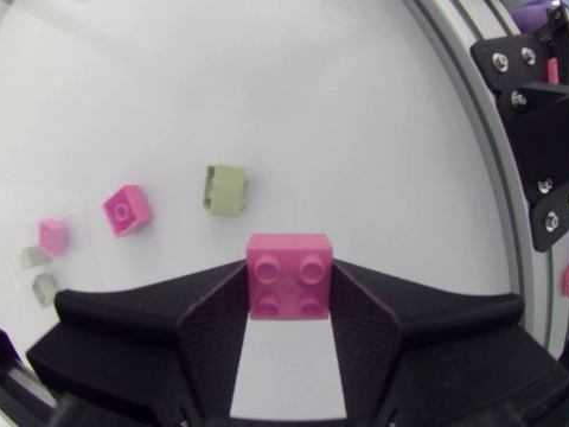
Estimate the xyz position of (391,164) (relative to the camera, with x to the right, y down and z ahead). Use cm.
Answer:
(7.6, -3.4, 17.8)

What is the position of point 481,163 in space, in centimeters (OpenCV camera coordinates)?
(15.7, -3.7, 16.9)

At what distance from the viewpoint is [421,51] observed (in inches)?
6.54

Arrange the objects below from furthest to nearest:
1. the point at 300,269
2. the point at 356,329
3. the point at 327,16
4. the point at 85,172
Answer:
the point at 85,172, the point at 327,16, the point at 300,269, the point at 356,329

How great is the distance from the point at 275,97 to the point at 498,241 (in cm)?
21.7

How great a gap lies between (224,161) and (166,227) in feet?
0.234

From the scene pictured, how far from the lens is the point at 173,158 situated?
0.643 feet

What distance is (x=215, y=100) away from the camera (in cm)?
18.8

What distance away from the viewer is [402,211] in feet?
0.592

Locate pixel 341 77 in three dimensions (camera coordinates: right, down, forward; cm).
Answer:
(4.2, -9.9, 17.6)

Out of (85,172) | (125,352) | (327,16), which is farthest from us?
(85,172)

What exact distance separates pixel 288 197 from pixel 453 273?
0.144m

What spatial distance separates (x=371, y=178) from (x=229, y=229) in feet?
0.358

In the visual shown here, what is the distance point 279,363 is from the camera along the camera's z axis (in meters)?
0.202

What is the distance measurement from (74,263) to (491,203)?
40.0 cm

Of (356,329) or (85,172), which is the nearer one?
(356,329)

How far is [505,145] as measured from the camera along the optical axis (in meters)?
0.133

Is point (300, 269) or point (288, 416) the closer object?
point (300, 269)

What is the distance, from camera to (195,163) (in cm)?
19.4

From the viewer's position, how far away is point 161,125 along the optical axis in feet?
0.640

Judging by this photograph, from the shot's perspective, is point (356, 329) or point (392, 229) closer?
point (356, 329)

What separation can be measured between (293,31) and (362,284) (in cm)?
19.5

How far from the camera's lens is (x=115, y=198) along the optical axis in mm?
183
